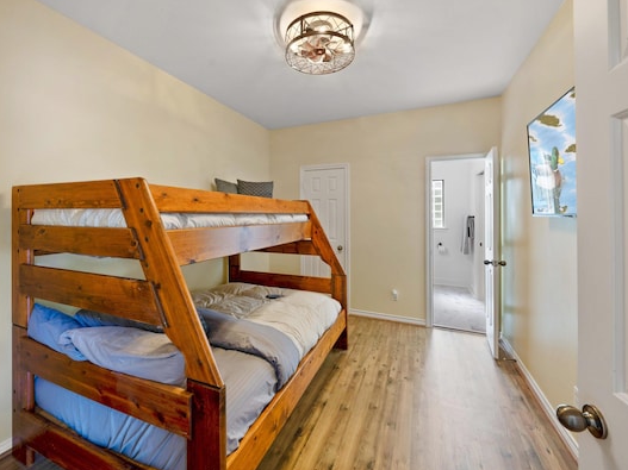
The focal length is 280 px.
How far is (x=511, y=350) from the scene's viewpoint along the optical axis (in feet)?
9.02

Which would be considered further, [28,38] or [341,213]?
[341,213]

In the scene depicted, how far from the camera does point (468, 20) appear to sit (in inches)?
75.7

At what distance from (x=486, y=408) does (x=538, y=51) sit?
261 centimetres

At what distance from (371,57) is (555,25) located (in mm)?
1191

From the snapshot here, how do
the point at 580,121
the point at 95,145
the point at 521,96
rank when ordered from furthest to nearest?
1. the point at 521,96
2. the point at 95,145
3. the point at 580,121

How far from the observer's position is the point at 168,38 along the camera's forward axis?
2043 millimetres

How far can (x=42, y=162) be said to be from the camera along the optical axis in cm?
167

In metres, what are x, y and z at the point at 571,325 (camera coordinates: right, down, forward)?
(1.52, 0.54, 1.74)

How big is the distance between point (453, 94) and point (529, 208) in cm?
151

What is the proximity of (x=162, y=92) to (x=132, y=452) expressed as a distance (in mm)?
2684

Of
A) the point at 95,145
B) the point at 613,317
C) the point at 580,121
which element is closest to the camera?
the point at 613,317

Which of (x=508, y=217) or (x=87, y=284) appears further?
(x=508, y=217)

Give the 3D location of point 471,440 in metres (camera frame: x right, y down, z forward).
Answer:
(0.92, 1.21, 1.70)

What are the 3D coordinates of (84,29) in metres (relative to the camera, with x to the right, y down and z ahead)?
(-1.62, -1.45, 1.88)

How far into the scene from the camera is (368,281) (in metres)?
3.76

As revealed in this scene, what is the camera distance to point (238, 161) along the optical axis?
11.8 ft

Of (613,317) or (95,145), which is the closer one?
(613,317)

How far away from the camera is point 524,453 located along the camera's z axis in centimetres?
163

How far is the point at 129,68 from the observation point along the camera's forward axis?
86.2 inches

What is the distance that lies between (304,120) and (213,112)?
124 cm

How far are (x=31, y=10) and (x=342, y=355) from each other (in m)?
3.41

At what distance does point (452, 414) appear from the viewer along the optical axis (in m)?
1.93
